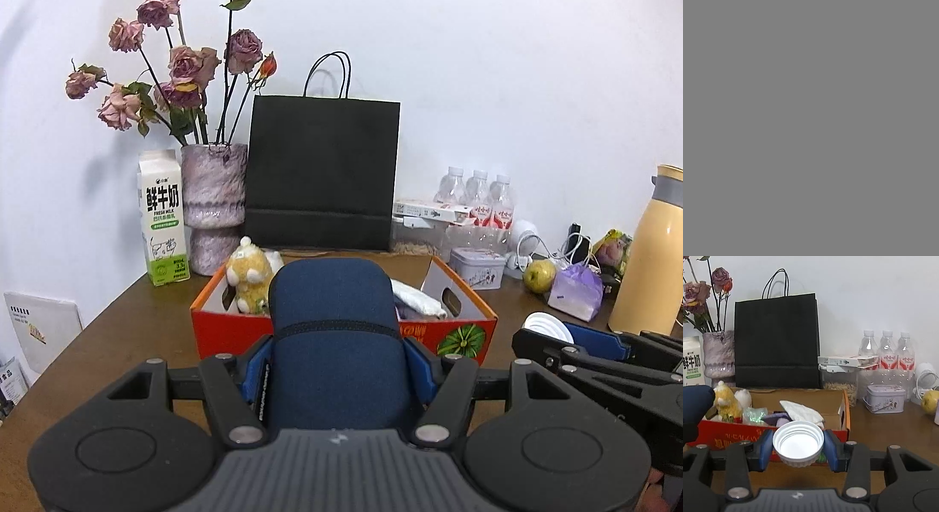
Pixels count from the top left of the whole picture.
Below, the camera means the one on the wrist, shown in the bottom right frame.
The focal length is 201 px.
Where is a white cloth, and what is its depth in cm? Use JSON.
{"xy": [802, 410], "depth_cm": 37.2}
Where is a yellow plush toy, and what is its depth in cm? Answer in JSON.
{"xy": [726, 401], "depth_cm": 43.6}
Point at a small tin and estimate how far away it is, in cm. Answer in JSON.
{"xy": [885, 398], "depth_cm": 50.2}
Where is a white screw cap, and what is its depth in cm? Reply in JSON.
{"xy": [798, 441], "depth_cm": 13.2}
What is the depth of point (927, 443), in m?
0.338
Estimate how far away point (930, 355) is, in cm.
57.4
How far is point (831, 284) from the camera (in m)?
0.581
